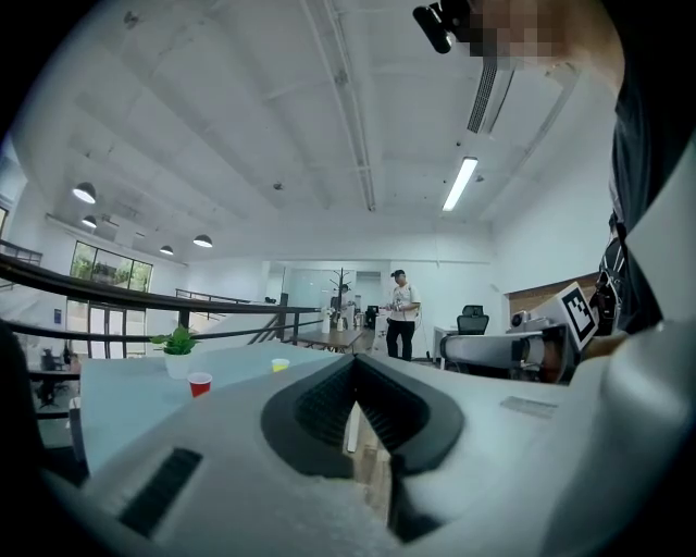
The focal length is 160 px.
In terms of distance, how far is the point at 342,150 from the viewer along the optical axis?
2.447m

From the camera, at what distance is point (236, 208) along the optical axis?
4.056 meters

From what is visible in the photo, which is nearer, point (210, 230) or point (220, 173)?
point (220, 173)

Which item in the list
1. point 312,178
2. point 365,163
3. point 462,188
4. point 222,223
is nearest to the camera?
point 462,188

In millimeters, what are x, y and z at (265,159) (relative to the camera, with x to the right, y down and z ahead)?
(-1720, -2286, 2610)

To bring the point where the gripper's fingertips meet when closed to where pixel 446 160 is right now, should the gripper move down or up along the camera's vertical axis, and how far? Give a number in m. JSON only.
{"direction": "up", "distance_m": 1.980}

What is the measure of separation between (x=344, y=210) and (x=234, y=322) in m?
3.527

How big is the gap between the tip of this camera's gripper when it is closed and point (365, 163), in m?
3.022

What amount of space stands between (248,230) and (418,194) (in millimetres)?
4910

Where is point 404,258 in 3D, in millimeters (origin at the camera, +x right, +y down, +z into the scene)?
(1127, -387, 3578)

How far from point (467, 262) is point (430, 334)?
180.5 centimetres

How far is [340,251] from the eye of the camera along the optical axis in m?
3.899

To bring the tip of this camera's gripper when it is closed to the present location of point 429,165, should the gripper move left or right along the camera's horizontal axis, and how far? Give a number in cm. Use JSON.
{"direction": "right", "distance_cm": 130.5}

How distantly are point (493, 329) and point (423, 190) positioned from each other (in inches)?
132.46

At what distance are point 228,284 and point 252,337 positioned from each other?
2574mm

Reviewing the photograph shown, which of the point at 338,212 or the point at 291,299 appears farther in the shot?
the point at 291,299

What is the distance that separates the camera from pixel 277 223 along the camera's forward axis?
14.449 ft

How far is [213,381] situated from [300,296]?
538.1 cm

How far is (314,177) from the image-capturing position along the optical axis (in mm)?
3149

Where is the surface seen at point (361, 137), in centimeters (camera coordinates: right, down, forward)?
(11.2, -193.7, 190.8)

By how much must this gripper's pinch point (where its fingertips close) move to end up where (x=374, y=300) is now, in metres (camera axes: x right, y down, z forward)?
(0.674, 0.762, 5.135)

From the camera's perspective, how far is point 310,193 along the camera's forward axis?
3673 mm

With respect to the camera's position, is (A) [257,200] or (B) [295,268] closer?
(A) [257,200]

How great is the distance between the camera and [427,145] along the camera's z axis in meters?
2.021

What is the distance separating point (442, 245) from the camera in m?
3.453

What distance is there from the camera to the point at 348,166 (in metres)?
2.828

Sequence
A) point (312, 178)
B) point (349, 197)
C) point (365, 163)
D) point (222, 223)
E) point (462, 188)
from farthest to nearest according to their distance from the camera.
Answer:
point (222, 223)
point (349, 197)
point (312, 178)
point (365, 163)
point (462, 188)
